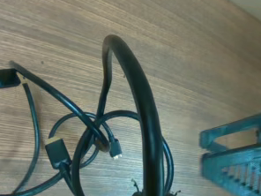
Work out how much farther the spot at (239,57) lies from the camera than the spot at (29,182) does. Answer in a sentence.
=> The range offset of the spot at (239,57) beyond the spot at (29,182) is 0.279 metres.
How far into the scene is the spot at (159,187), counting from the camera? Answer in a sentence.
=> Measured from the camera, the spot at (159,187) is 0.080 metres away.
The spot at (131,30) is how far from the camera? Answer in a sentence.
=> The depth of the spot at (131,30) is 0.470 metres.
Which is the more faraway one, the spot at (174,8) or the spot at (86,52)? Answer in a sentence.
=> Out of the spot at (174,8) and the spot at (86,52), the one further from the camera is the spot at (174,8).
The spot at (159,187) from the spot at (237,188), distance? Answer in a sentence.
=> Taking depth into account, the spot at (159,187) and the spot at (237,188) are 0.138 metres apart.
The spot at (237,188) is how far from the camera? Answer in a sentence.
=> The range from the camera to the spot at (237,188) is 0.194 metres.
